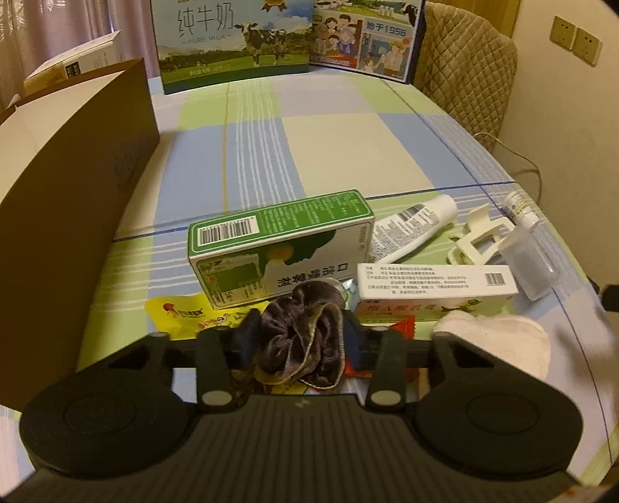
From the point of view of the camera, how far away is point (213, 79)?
0.414 m

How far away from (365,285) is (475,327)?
7.2 cm

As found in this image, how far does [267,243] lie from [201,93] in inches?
14.83

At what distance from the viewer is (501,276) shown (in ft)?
0.554

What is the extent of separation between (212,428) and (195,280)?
165 mm

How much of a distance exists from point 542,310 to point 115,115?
16.78 inches

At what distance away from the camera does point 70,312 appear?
0.492ft

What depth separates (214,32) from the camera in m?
0.348

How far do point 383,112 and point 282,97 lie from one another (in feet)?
0.496

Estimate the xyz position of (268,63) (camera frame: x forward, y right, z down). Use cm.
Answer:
(42.7, -5.9, -31.4)

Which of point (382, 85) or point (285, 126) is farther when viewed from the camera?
point (382, 85)

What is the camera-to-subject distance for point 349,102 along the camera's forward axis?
1.288 ft

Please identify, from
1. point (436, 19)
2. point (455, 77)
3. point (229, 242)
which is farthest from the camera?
point (455, 77)

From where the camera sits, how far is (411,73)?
1.484ft

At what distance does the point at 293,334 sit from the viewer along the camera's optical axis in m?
0.136

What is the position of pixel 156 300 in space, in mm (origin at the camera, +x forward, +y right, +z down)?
(161, -92, 34)

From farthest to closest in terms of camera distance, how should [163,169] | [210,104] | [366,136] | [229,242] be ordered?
[210,104] → [366,136] → [163,169] → [229,242]

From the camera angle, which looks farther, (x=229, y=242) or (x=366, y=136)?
(x=366, y=136)

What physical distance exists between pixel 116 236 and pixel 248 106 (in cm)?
25.6

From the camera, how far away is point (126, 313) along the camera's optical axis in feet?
0.587

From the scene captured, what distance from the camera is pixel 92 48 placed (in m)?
0.274

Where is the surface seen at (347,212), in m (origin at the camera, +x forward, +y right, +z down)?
(0.166, 0.026, -0.019)

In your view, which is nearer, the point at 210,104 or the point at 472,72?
the point at 210,104
